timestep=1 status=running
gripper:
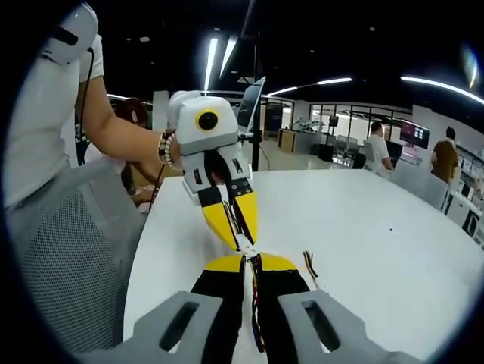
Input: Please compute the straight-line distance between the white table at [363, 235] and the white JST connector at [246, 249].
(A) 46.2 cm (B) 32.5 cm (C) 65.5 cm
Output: (B)
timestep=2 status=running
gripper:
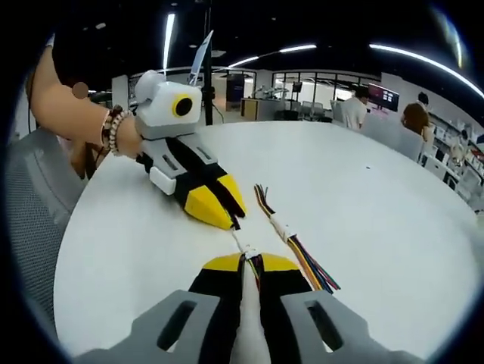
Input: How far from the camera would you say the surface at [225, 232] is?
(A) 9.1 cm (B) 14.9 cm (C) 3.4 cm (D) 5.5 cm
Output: (B)
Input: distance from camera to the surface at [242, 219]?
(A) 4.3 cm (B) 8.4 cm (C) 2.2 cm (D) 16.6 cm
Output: (D)
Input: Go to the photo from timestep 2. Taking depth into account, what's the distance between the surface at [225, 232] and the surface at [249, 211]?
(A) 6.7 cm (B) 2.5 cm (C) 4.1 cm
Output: (C)
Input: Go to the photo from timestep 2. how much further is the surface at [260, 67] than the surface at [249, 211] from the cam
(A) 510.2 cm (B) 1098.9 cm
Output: (A)
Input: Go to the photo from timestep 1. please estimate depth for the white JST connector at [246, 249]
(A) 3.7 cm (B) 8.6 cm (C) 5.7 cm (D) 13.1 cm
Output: (D)
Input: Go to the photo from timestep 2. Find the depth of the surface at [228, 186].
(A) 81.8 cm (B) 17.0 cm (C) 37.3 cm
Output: (B)
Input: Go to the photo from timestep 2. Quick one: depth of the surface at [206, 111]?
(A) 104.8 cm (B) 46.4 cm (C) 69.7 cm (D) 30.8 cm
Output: (C)
